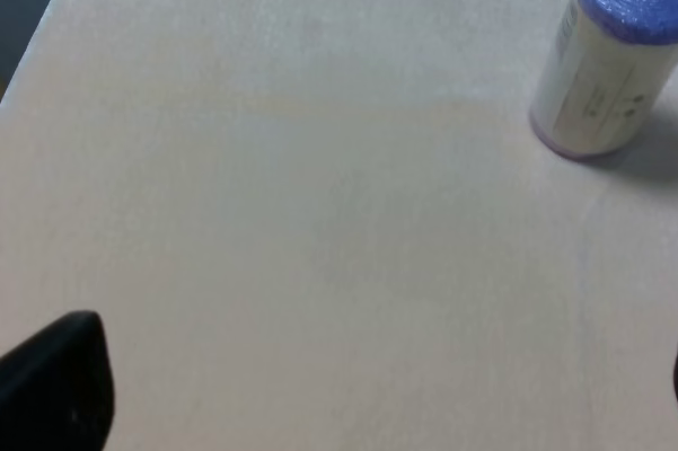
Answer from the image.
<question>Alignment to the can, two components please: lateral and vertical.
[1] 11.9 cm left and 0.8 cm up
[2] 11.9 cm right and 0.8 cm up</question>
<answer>2</answer>
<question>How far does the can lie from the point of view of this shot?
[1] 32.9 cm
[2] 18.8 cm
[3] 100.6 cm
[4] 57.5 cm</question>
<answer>1</answer>
